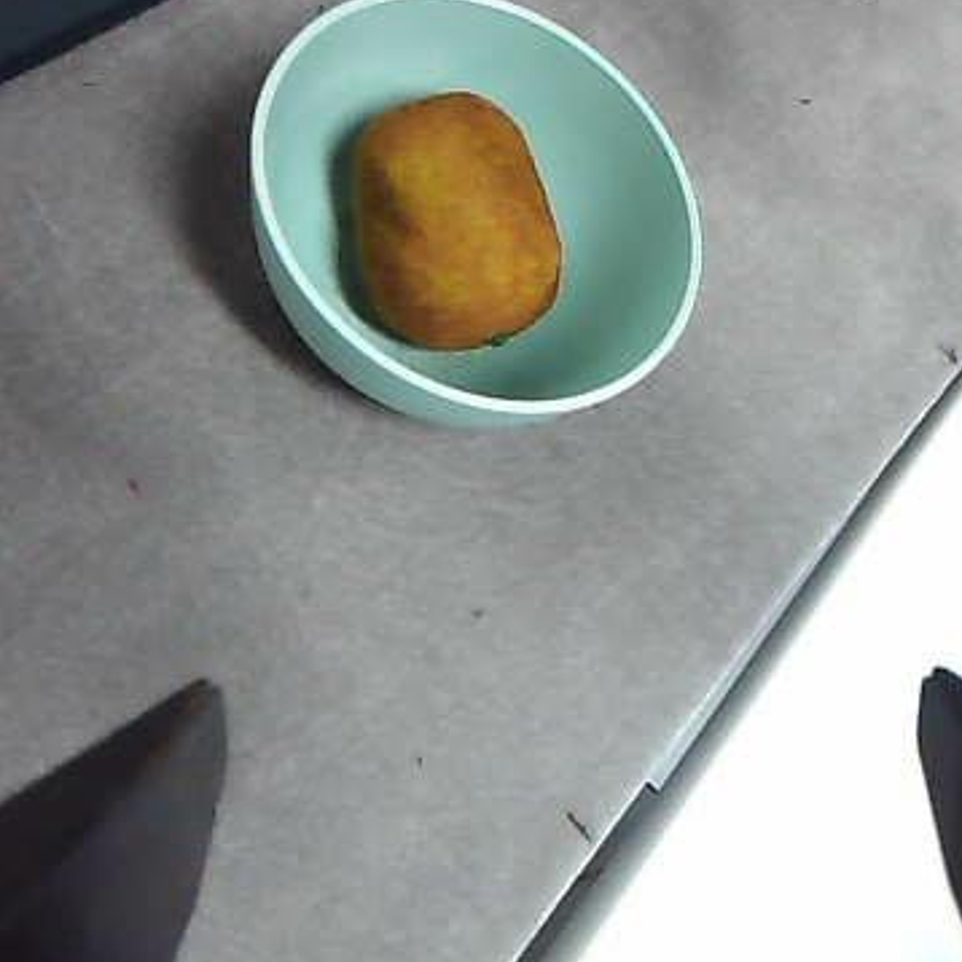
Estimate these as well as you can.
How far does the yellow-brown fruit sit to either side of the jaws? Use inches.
Looks like 1.2 inches left.

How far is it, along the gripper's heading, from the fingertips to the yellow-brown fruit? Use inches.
The yellow-brown fruit: 8.1 inches.

